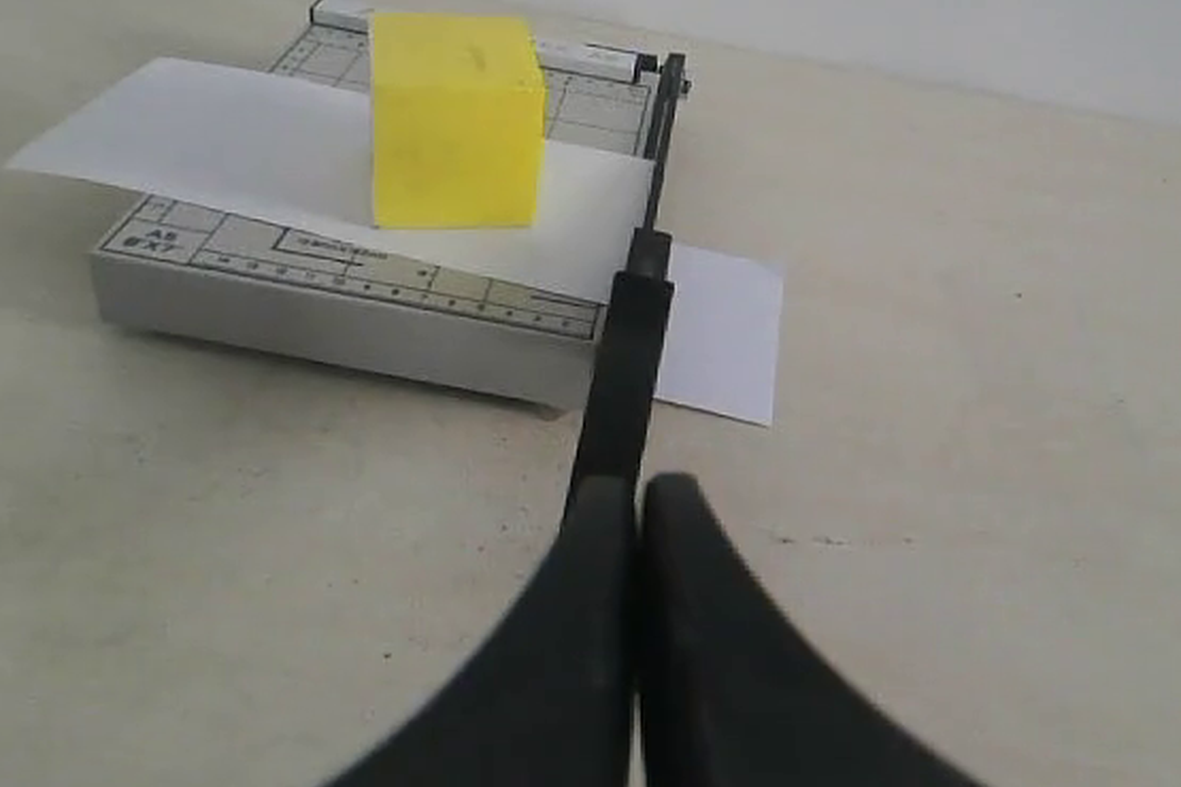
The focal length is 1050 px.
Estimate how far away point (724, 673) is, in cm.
7.7
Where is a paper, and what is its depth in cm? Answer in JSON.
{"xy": [260, 145], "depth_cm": 40.9}
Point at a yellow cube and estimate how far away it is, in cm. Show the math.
Location: (460, 92)
Edges: (458, 15), (458, 226)
Apparent size = 226 - 15 = 211 px
Physical size ~ 7.8 cm
Distance from the camera = focal length * physical size / apparent size = 1050 * 7.8 / 211 = 38.8 cm
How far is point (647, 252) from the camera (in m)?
0.357
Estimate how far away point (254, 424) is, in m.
0.342
